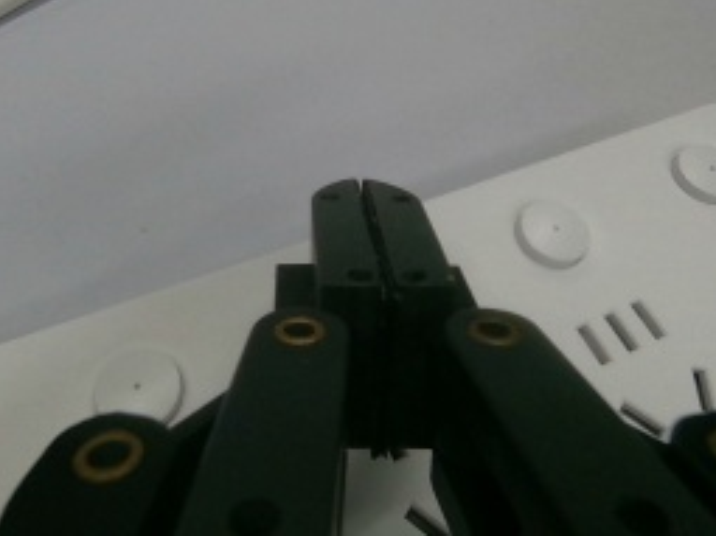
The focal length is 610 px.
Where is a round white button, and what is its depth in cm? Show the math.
Pixel: (551, 228)
Edges: (518, 235), (588, 235)
Span in pixels = 588 - 518 = 70 px
True span ≈ 1.4 cm
Distance = focal length * true span / span in pixels = 610 * 1.4 / 70 = 12.2 cm
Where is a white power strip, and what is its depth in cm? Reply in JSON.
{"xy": [683, 245], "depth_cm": 12.2}
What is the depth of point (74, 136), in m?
0.168
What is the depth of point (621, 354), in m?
0.109
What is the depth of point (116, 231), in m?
0.153
